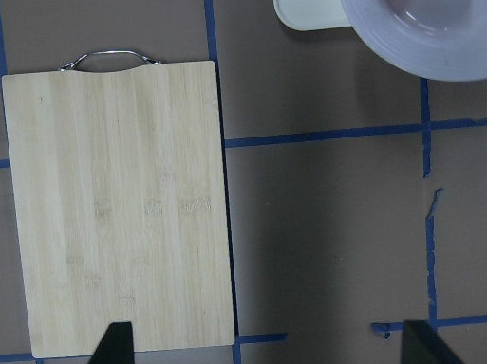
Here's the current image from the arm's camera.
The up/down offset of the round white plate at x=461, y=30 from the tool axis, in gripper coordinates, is 0.165 m up.
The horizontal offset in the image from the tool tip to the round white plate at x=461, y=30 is 0.207 m to the right.
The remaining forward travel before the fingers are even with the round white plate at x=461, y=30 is 0.280 m.
